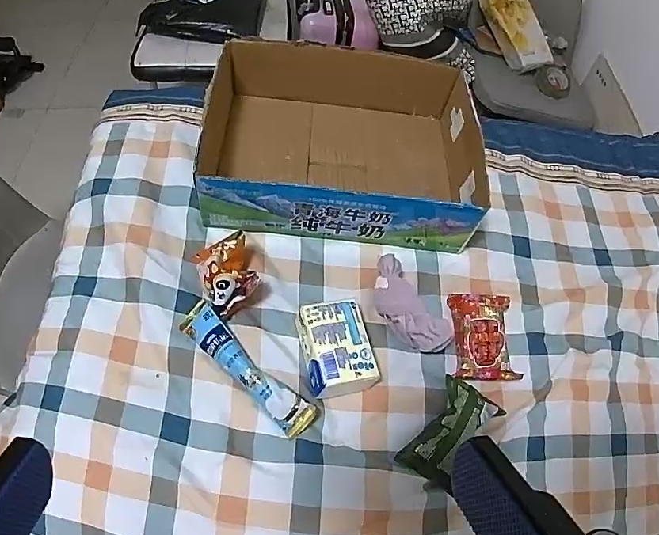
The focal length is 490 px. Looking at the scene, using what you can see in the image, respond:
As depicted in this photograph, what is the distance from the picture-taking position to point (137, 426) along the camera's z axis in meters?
0.460

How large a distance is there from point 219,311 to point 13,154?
1489 millimetres

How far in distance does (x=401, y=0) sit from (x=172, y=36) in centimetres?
64.3

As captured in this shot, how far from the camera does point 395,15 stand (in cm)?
116.9

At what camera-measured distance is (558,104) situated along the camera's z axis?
1291 millimetres

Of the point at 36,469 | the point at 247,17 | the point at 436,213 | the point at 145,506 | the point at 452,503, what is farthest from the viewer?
the point at 247,17

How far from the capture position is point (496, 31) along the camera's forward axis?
4.281 feet

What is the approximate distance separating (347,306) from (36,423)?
0.369 meters

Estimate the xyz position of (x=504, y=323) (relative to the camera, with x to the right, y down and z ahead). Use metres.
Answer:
(0.223, 0.067, 0.584)

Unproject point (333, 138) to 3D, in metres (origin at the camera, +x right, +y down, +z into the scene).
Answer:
(0.010, -0.186, 0.685)

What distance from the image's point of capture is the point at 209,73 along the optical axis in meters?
1.197

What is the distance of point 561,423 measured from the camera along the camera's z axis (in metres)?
0.539

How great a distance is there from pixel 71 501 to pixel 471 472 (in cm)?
46.8

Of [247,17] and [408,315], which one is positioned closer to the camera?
[408,315]

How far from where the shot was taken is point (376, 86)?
683 millimetres

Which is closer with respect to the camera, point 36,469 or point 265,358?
point 36,469

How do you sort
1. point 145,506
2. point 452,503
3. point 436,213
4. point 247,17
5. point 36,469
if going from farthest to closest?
1. point 247,17
2. point 436,213
3. point 452,503
4. point 145,506
5. point 36,469

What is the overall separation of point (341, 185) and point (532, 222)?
28.4 cm

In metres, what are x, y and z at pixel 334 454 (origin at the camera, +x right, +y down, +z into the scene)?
(0.009, 0.192, 0.475)

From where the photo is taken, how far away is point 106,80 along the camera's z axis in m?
1.700

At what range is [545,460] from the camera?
1.694ft

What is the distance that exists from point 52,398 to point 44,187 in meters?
1.254

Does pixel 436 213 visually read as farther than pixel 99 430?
Yes
